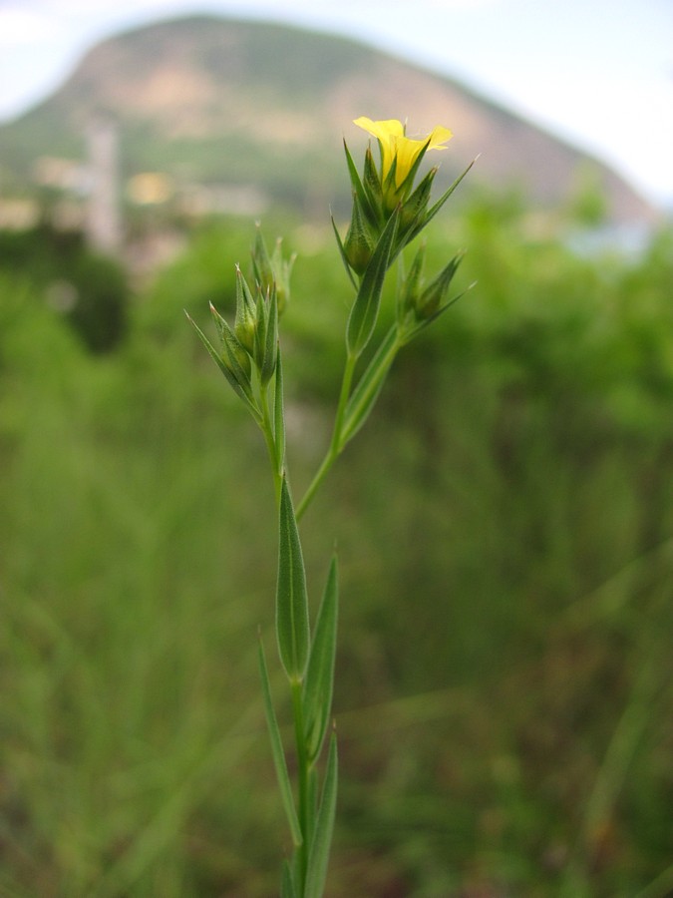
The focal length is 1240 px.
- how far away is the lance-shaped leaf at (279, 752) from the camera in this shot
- 12.4 cm
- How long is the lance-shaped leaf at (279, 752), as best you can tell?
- 2.1 cm
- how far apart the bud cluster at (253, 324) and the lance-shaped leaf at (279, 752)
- 4.3 cm
